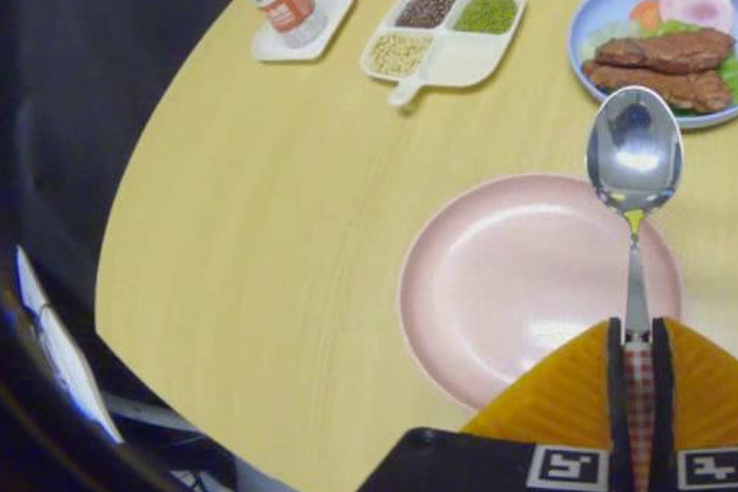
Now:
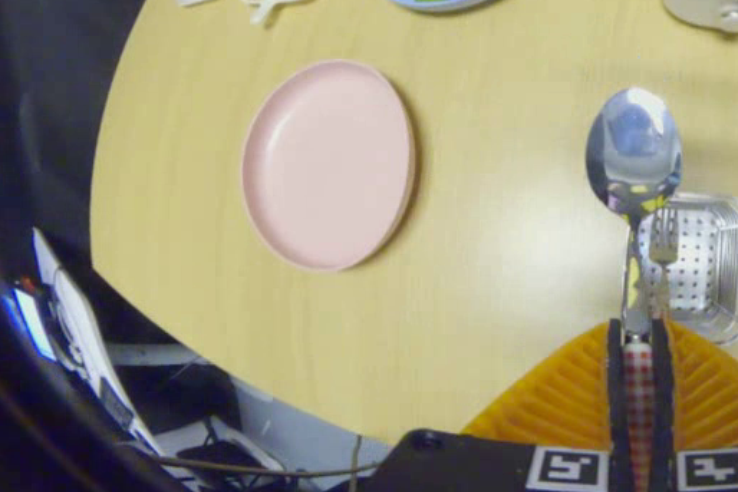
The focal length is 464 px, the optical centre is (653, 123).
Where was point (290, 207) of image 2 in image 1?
[482, 353]
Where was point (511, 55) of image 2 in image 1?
out of view
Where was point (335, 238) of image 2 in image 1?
hidden
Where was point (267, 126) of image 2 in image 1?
[435, 245]
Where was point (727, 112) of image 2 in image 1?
out of view
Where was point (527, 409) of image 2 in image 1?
on the gripper
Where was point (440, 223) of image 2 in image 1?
hidden
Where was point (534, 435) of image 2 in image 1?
on the gripper
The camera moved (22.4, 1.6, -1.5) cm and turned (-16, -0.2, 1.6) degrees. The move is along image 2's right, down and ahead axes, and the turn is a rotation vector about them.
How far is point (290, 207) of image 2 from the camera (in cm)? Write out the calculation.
In image 1: (482, 353)
Lens distortion: too large to triangulate
Depth ≈ 32.5 cm
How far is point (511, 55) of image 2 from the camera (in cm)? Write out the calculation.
In image 1: out of view, so can't triangulate
Depth ≈ 40.1 cm
